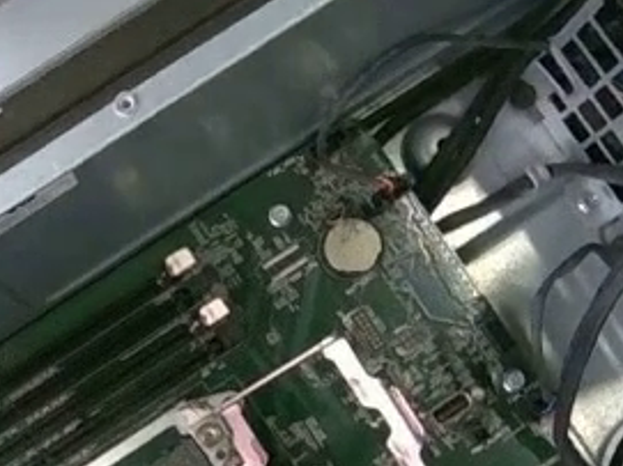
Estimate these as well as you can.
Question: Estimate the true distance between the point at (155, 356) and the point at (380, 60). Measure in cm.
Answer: ~12.3 centimetres.

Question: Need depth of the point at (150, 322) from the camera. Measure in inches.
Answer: ~12.4 inches.

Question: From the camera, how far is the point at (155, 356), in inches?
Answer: ~12.3 inches.

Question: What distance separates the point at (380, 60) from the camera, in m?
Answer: ~0.301 metres.

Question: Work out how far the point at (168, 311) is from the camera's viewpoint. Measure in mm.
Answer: ~315 millimetres.

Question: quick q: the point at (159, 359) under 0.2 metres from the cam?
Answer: No.

